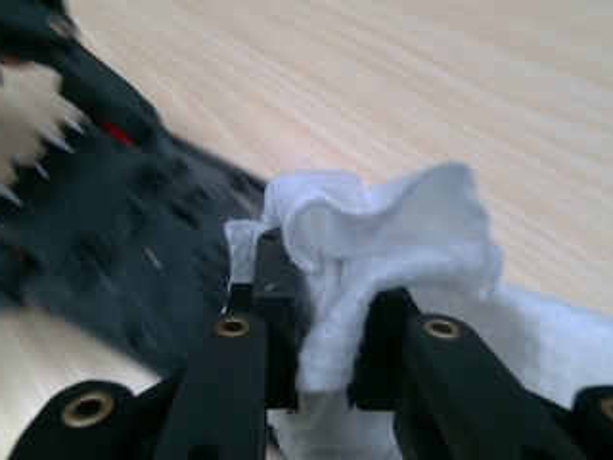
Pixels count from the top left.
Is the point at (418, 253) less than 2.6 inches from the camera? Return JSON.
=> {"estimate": false}
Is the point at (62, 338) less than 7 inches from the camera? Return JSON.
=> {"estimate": true}
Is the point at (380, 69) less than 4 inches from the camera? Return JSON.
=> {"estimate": false}
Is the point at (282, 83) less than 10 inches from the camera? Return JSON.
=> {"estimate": true}
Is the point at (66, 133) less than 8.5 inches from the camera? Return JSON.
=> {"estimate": true}
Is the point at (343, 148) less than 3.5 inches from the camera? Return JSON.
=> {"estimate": false}
